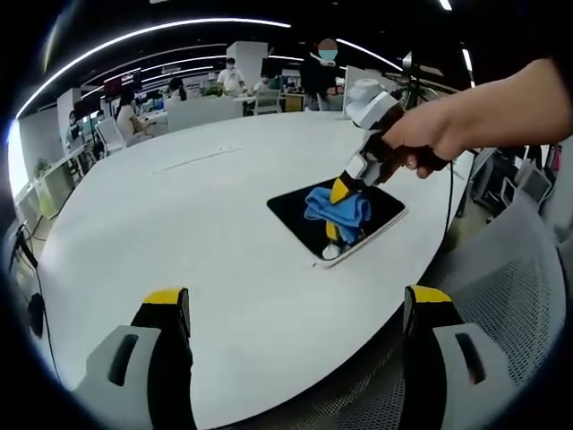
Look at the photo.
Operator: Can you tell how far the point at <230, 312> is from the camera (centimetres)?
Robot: 19.0 centimetres, roughly.
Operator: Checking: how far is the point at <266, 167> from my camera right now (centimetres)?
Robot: Roughly 49.8 centimetres from the viewpoint.
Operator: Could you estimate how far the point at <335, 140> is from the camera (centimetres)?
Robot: 73.0 centimetres or so.
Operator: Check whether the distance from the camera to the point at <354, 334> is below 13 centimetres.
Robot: no
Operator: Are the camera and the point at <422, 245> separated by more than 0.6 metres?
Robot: no
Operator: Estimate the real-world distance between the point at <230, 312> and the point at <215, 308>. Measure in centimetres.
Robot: About 2.0 centimetres apart.
